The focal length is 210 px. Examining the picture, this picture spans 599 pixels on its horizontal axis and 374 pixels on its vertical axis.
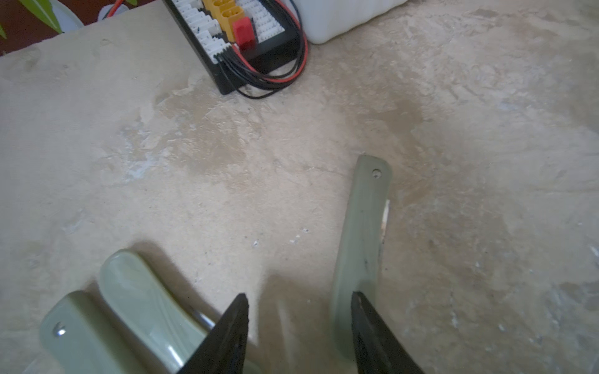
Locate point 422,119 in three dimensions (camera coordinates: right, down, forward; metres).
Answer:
(0.088, -0.044, 0.148)

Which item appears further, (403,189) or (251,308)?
(403,189)

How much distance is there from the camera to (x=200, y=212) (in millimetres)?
125

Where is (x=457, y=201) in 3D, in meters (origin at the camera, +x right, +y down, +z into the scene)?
(0.097, 0.008, 0.127)

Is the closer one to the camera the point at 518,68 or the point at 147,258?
the point at 147,258

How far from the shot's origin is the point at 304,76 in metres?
0.16

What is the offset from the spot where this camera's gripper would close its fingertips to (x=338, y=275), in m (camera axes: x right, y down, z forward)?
(0.020, -0.009, 0.012)

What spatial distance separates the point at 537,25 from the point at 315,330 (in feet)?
0.95

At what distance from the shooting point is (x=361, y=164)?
129 millimetres

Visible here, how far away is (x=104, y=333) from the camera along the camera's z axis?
0.10 meters

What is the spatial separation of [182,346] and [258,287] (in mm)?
39

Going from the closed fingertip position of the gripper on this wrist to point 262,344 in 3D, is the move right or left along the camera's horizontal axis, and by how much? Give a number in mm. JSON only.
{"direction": "left", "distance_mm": 18}

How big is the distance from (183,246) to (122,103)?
0.11 m

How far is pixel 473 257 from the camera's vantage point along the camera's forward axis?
0.381ft

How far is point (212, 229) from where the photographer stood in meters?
0.12

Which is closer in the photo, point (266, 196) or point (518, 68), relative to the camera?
point (266, 196)

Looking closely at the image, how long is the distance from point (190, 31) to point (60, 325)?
0.18 meters

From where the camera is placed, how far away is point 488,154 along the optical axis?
138mm

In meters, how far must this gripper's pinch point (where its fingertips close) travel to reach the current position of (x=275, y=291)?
0.02

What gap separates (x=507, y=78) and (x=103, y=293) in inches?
11.46

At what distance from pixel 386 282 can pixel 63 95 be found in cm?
25.1

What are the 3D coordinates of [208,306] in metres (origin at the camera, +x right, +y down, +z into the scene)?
(-0.046, 0.058, 0.108)

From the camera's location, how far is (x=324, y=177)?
133 mm

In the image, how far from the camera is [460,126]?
0.15 metres

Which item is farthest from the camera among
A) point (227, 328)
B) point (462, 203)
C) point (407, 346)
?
point (462, 203)

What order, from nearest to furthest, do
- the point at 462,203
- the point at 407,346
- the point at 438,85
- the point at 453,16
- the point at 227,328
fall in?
1. the point at 227,328
2. the point at 407,346
3. the point at 462,203
4. the point at 438,85
5. the point at 453,16

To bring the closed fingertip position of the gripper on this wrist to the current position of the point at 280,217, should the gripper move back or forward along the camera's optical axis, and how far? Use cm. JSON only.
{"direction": "forward", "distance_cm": 2.9}
